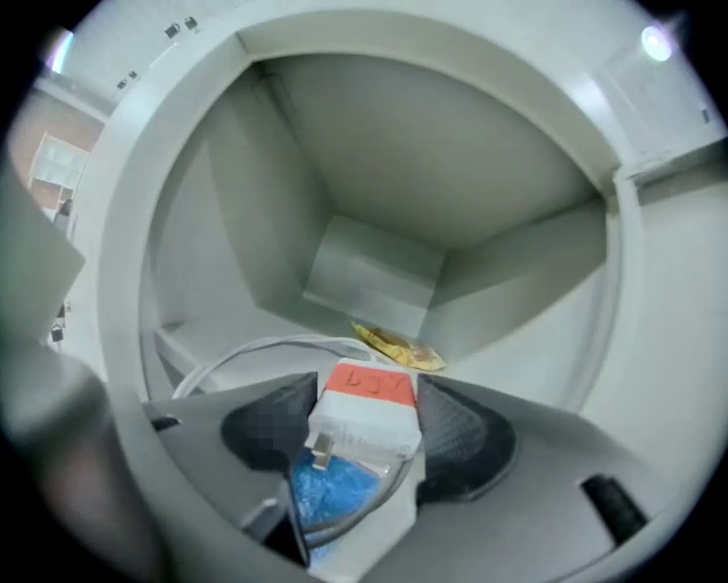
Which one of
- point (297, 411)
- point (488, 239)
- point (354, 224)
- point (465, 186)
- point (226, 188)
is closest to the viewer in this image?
point (297, 411)

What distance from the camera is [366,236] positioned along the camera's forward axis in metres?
0.422

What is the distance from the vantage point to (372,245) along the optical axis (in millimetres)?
424

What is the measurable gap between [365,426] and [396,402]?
2.6cm

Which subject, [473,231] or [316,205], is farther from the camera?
[316,205]

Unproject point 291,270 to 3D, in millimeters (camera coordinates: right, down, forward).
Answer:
(-151, -41, 329)

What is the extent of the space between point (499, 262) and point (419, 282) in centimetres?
22.7

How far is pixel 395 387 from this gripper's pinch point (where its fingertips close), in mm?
30

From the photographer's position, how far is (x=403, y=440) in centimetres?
8.0

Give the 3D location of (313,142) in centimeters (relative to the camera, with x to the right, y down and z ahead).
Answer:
(-7.3, -20.1, 18.6)

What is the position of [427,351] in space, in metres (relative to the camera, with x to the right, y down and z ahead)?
(0.097, 0.098, 0.260)

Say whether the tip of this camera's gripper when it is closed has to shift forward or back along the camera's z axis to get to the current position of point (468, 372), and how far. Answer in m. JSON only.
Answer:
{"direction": "forward", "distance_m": 0.095}

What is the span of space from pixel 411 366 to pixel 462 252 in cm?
26.4

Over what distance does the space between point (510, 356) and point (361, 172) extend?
0.305 meters

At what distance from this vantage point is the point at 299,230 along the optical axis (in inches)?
11.83

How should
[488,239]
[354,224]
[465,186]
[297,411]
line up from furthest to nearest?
[354,224]
[488,239]
[465,186]
[297,411]

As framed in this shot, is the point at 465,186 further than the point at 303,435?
Yes

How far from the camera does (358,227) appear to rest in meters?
0.420

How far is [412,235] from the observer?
0.375m

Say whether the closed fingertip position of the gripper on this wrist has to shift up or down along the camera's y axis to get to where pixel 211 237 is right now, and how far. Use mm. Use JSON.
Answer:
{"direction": "up", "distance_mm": 105}

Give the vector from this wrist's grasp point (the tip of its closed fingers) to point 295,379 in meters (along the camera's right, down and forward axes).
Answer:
(-0.037, 0.001, -0.013)

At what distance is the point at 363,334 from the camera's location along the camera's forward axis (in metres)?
0.279

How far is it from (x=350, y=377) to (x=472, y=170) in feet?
0.762

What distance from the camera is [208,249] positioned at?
134 millimetres

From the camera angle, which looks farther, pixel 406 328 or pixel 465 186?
pixel 406 328

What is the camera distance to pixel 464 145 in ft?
0.402

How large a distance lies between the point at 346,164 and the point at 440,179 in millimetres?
136
